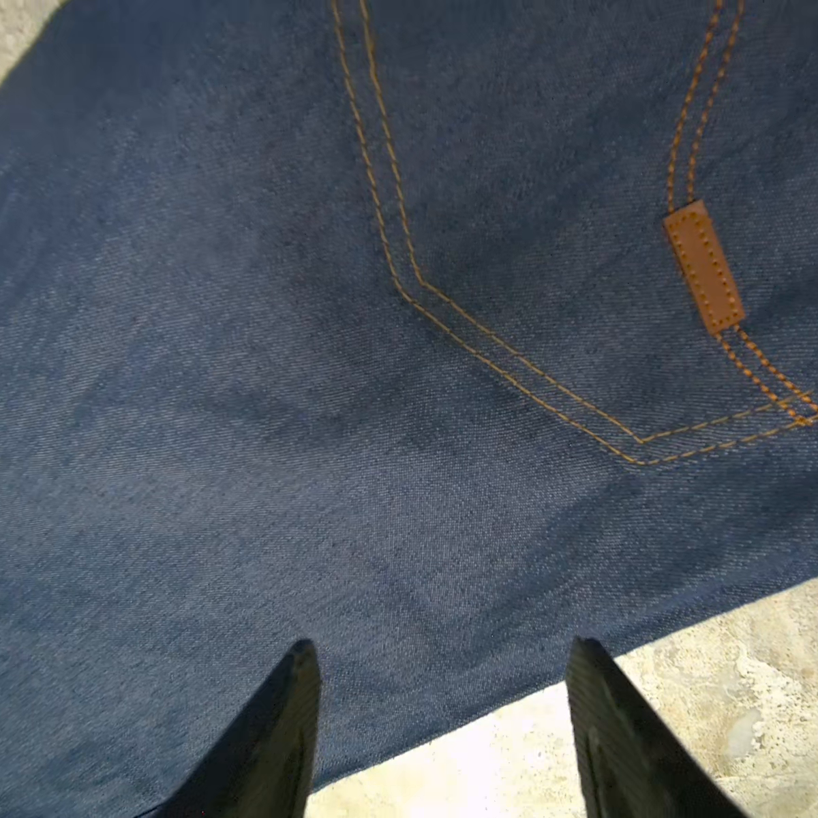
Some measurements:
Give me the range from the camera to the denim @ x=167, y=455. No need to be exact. about 17 cm
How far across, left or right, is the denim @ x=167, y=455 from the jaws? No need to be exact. left: 10 cm
